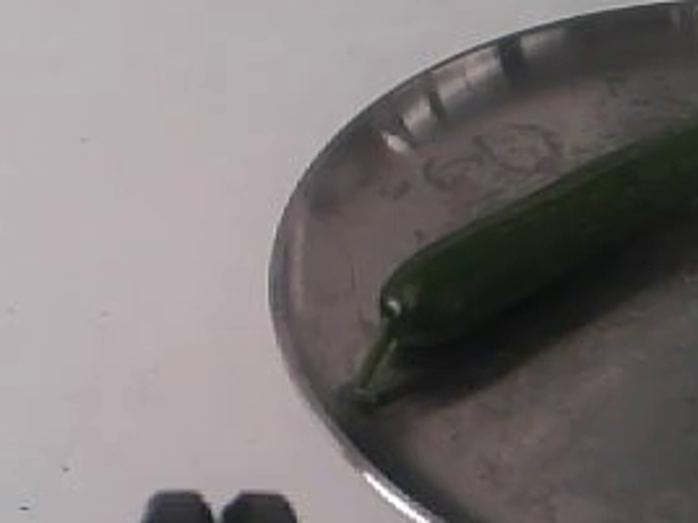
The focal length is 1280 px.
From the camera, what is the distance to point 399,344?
30.7cm

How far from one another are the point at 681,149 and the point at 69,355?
16.5cm

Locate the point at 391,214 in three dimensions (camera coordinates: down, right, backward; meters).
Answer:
(-0.013, 0.012, -0.361)

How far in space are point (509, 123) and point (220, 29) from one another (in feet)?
0.419

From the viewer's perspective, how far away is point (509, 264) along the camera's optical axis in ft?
1.013

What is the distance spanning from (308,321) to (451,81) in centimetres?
11.6

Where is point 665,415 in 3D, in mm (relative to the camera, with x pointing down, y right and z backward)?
(34, 69, -295)

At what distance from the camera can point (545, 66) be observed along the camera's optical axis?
0.412 meters

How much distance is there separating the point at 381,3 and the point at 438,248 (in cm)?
18.3

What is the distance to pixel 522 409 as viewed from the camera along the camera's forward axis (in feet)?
0.979

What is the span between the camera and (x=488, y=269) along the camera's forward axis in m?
0.306

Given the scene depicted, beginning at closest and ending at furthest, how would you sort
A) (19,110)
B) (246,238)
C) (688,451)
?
(688,451) < (246,238) < (19,110)

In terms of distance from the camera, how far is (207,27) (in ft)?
1.541

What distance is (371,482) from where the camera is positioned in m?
0.277

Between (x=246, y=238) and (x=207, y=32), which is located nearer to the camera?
(x=246, y=238)

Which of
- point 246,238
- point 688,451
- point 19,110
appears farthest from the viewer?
point 19,110

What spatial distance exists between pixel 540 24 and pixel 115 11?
0.543 feet

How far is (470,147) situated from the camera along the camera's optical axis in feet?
1.260

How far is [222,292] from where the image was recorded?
0.342 meters

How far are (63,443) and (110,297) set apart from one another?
2.16 inches

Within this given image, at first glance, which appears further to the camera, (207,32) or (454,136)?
(207,32)

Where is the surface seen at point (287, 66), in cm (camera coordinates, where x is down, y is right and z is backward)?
(-6.7, -2.1, -43.7)
